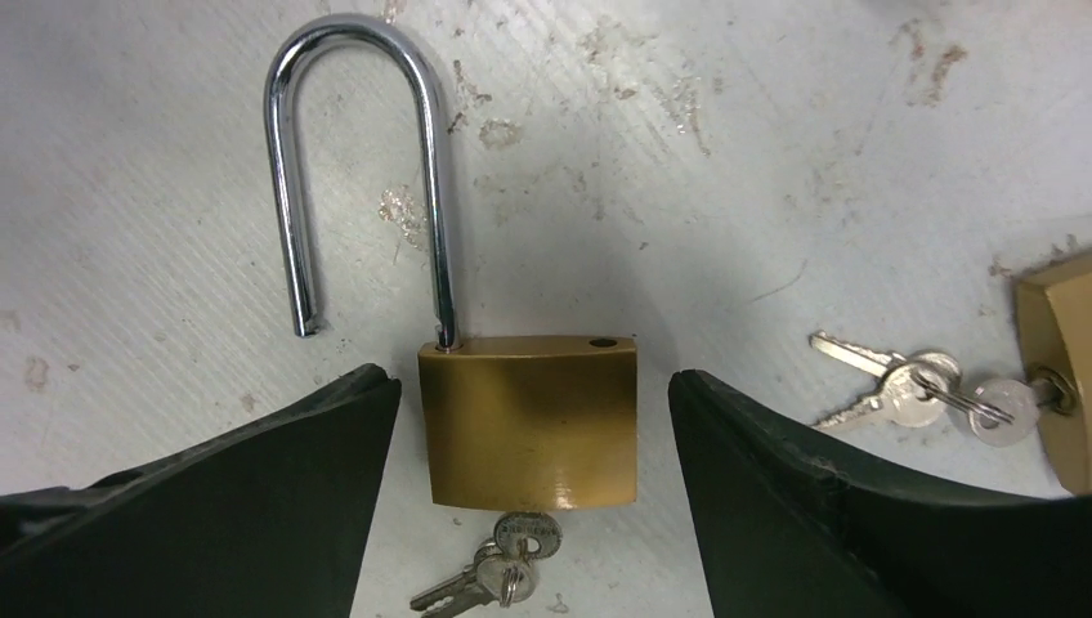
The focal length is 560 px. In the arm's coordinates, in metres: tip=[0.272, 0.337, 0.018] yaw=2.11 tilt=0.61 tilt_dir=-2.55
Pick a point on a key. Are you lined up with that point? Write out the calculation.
Key: pixel (532, 528)
Going straight down, the gripper lands at: (530, 376)
Error right in the image: about 0.000 m
Error up in the image: about -0.055 m
Image right, in the arm's axes = (cos(yaw), sin(yaw)) = (cos(2.11), sin(2.11)) = (-0.513, 0.858)
Image up, in the arm's axes = (-sin(yaw), cos(yaw)) = (-0.858, -0.513)
Move = error right * image right + error up * image up = 0.000 * (-0.513, 0.858) + (-0.055) * (-0.858, -0.513) = (0.047, 0.028) m
Goal = tip + move = (0.272, 0.337) + (0.047, 0.028) = (0.319, 0.365) m
Distance to move = sqrt(0.047^2 + 0.028^2) = 0.055 m
Lined up (within 0.02 m)? 0.055 >= 0.02, so no
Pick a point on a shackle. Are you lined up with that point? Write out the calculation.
Shackle: pixel (335, 31)
Going straight down, the gripper lands at: (530, 376)
Error right in the image: about -0.047 m
Error up in the image: about 0.085 m
Image right, in the arm's axes = (cos(yaw), sin(yaw)) = (cos(2.11), sin(2.11)) = (-0.513, 0.858)
Image up, in the arm's axes = (-sin(yaw), cos(yaw)) = (-0.858, -0.513)
Move = error right * image right + error up * image up = -0.047 * (-0.513, 0.858) + 0.085 * (-0.858, -0.513) = (-0.049, -0.084) m
Goal = tip + move = (0.272, 0.337) + (-0.049, -0.084) = (0.223, 0.253) m
Distance to move = sqrt((-0.049)^2 + (-0.084)^2) = 0.097 m
Lined up (within 0.02 m)? 0.097 >= 0.02, so no
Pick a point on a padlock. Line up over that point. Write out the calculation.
Padlock: pixel (1056, 290)
Going straight down, the gripper lands at: (530, 376)
Error right in the image: about 0.128 m
Error up in the image: about 0.026 m
Image right, in the arm's axes = (cos(yaw), sin(yaw)) = (cos(2.11), sin(2.11)) = (-0.513, 0.858)
Image up, in the arm's axes = (-sin(yaw), cos(yaw)) = (-0.858, -0.513)
Move = error right * image right + error up * image up = 0.128 * (-0.513, 0.858) + 0.026 * (-0.858, -0.513) = (-0.088, 0.096) m
Goal = tip + move = (0.272, 0.337) + (-0.088, 0.096) = (0.184, 0.433) m
Distance to move = sqrt((-0.088)^2 + 0.096^2) = 0.130 m
Already lined up (within 0.02 m)? 0.130 >= 0.02, so no
